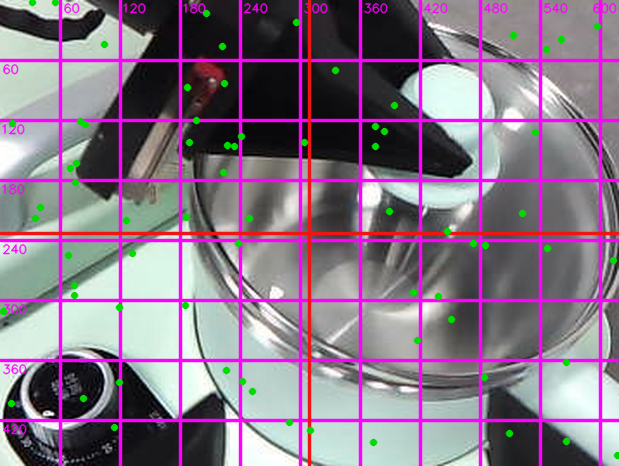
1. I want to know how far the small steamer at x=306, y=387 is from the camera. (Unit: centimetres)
about 25.5 cm
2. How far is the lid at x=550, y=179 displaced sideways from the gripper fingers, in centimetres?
right: 7.6 cm
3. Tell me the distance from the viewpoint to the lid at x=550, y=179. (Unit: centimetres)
about 30.4 cm
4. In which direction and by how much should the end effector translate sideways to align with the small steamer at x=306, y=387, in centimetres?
left: 1.6 cm
